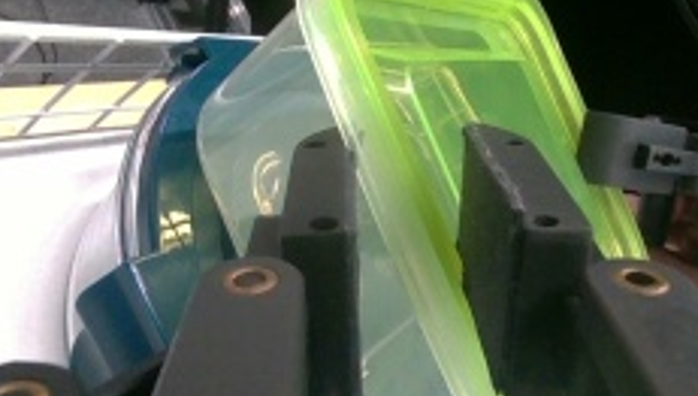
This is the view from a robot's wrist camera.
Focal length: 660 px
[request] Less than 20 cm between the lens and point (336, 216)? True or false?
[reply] True
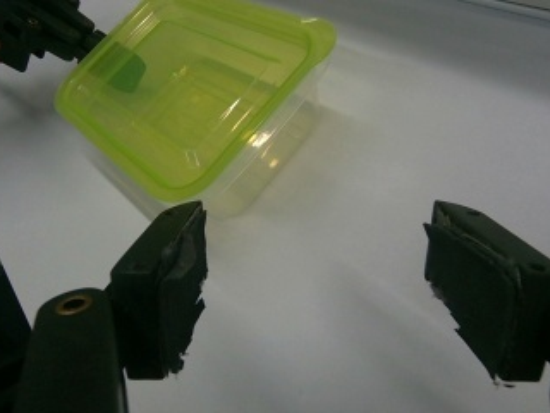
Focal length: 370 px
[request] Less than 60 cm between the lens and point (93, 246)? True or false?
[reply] True
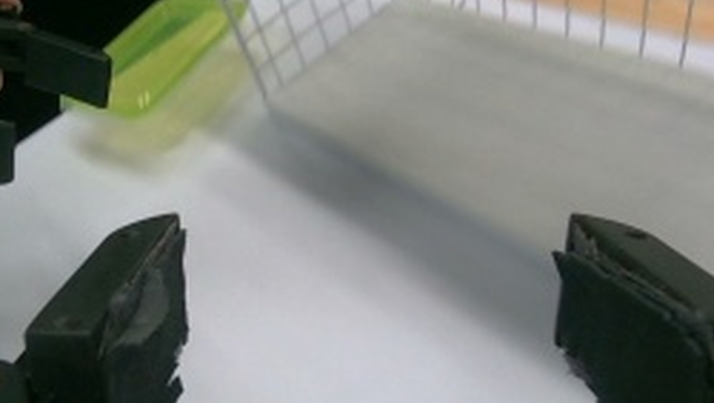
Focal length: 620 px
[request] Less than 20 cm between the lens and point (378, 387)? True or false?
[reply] False
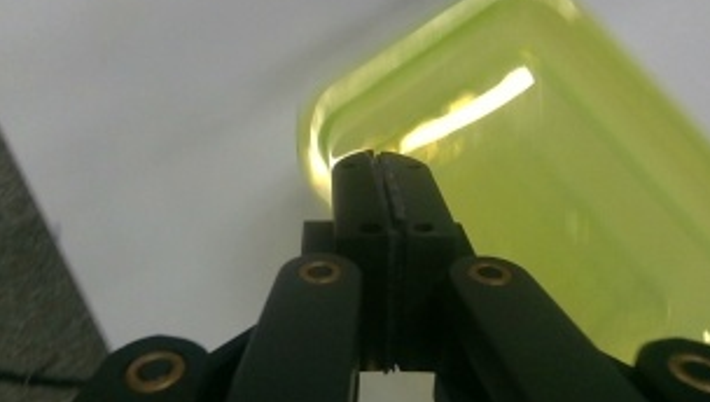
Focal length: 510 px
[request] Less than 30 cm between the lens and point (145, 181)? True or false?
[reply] True
